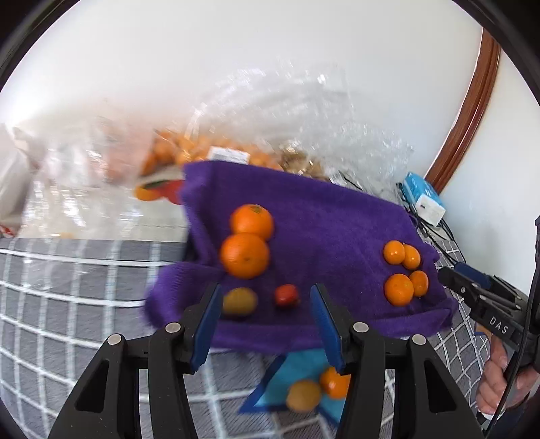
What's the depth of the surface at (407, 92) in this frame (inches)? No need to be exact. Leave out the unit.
12
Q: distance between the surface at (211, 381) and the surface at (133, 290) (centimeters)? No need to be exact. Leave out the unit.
10
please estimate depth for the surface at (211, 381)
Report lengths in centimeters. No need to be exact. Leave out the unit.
12
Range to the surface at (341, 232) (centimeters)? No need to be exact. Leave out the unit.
26
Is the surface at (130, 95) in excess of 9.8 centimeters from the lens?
yes
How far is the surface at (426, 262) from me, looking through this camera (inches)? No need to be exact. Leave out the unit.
9
